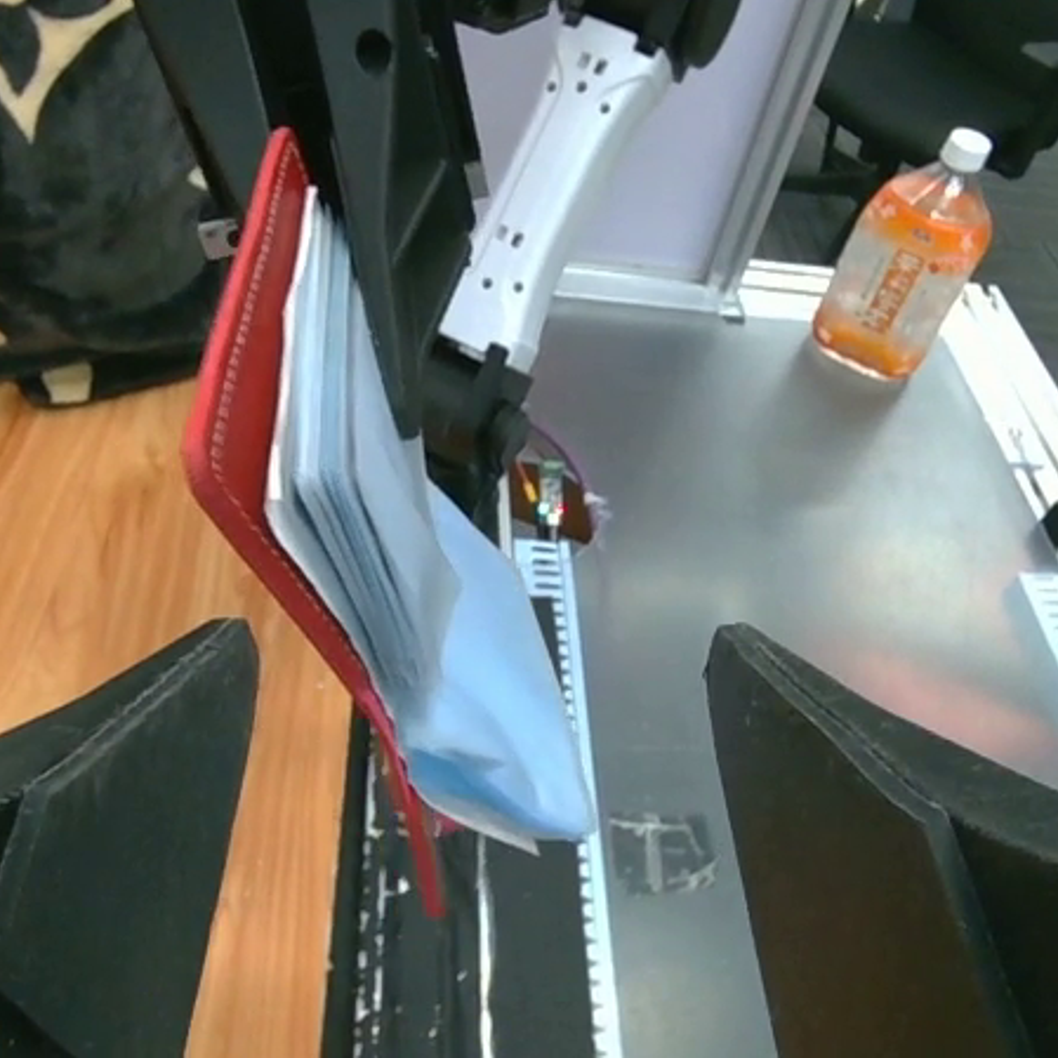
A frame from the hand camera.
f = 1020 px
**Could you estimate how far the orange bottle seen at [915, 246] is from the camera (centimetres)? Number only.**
77.5

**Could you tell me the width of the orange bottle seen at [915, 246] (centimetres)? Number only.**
9.4

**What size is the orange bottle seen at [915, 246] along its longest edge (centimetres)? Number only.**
20.0

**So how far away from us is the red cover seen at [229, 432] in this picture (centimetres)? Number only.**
14.8

